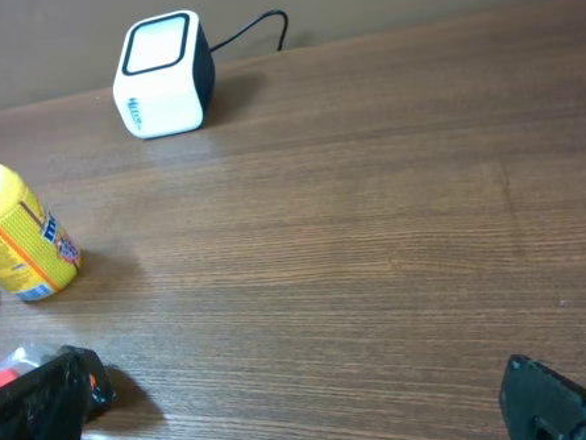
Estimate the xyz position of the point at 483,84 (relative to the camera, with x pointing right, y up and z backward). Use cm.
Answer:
(17.2, 12.2, -38.1)

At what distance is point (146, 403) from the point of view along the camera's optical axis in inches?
9.21

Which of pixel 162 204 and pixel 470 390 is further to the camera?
pixel 162 204

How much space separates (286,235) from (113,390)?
14.3 cm

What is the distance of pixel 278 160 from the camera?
0.374m

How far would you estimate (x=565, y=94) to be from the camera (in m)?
0.342

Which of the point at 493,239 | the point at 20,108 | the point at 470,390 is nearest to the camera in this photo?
the point at 470,390

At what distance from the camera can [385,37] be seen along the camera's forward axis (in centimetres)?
50.7

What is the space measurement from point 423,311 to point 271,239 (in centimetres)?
11.7

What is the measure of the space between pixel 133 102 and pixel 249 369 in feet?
1.039

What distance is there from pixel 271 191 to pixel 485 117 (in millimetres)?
184

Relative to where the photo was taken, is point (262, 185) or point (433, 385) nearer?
point (433, 385)

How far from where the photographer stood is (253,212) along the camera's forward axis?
329mm

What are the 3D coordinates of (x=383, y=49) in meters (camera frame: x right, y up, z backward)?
(0.104, 0.196, -0.486)

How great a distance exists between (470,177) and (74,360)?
0.277m

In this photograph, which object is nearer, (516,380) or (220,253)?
(516,380)

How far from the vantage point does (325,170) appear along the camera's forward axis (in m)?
0.346

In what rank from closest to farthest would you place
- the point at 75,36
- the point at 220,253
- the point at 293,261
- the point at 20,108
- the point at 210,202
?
the point at 293,261 < the point at 220,253 < the point at 210,202 < the point at 75,36 < the point at 20,108

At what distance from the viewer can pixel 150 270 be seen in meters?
0.312

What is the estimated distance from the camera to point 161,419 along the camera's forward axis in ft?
0.737

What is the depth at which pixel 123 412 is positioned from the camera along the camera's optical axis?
0.234 m

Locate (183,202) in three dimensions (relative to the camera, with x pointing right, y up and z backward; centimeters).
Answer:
(-9.2, 1.5, -36.3)

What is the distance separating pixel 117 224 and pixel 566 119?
14.48 inches
